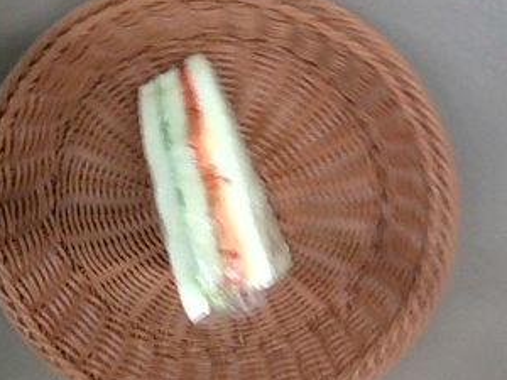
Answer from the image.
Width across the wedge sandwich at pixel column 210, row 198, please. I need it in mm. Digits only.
58

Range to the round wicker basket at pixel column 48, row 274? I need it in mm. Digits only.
433

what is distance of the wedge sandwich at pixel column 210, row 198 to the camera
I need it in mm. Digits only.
347

